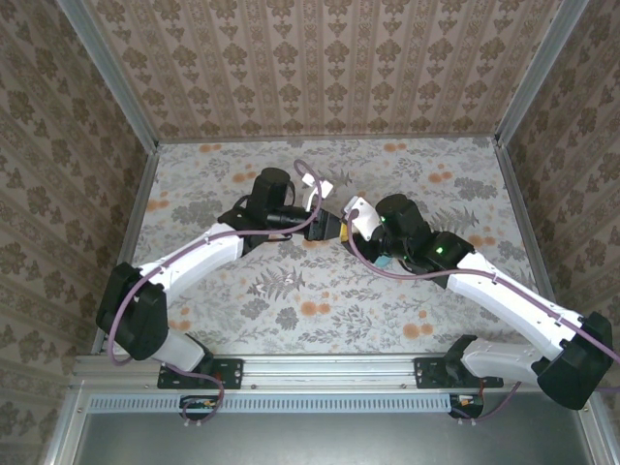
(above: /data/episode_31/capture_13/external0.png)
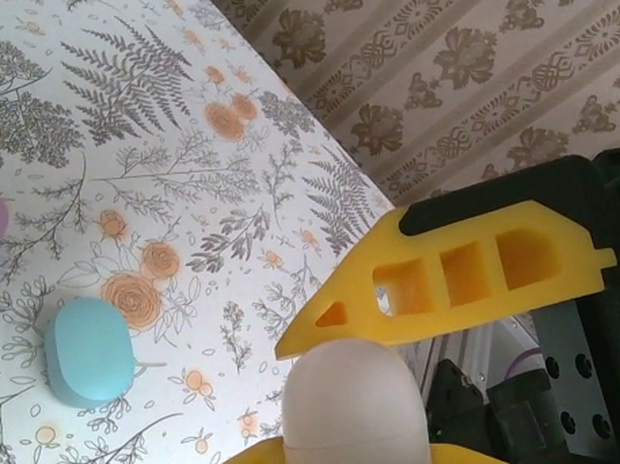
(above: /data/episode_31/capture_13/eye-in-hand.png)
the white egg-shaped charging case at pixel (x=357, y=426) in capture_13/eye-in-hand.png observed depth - 7.1 cm
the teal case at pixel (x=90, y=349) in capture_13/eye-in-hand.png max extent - 6.0 cm
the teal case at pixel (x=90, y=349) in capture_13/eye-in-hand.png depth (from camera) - 28.1 cm
